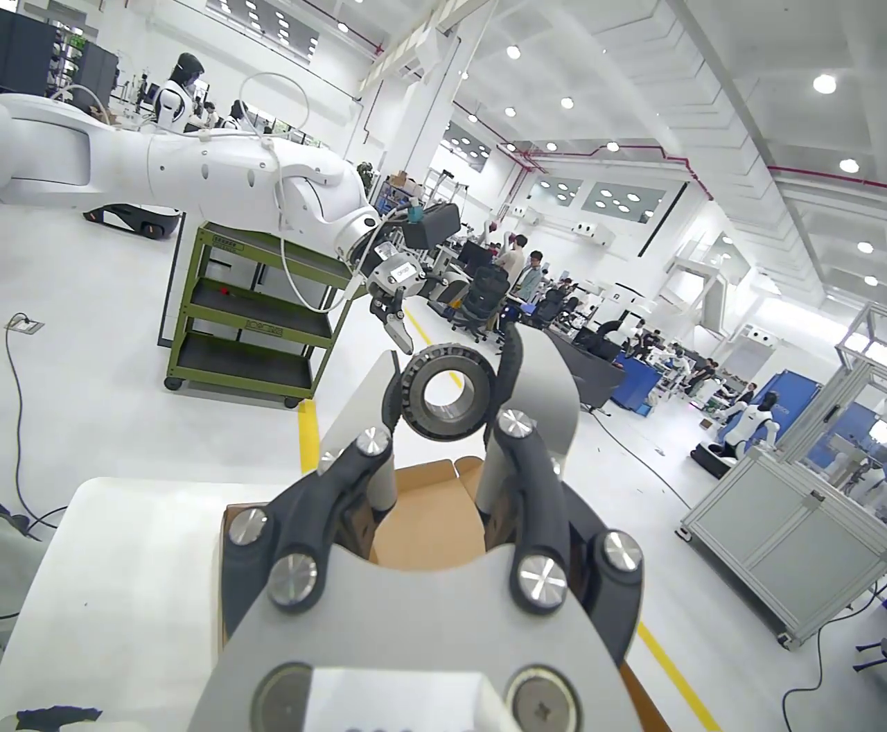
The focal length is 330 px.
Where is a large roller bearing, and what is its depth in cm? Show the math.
Pixel: (448, 423)
Edges: (434, 439), (456, 344)
Size in the image = sqrt((456 - 434)^2 + (439 - 344)^2) = 98 px
Real size ≈ 3.8 cm
Distance from the camera = focal length * real size / size in the image = 330 * 3.8 / 98 = 12.8 cm
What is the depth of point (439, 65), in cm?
365.6
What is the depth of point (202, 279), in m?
1.462
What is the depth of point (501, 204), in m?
6.364
